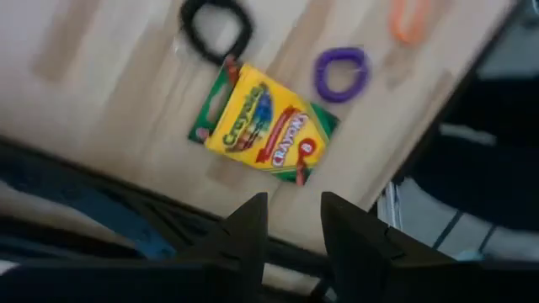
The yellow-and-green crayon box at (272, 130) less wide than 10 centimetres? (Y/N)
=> Y.
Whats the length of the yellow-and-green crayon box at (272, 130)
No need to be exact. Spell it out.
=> Eleven centimetres.
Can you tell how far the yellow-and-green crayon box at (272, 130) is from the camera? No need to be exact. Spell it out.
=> Twenty-two centimetres.
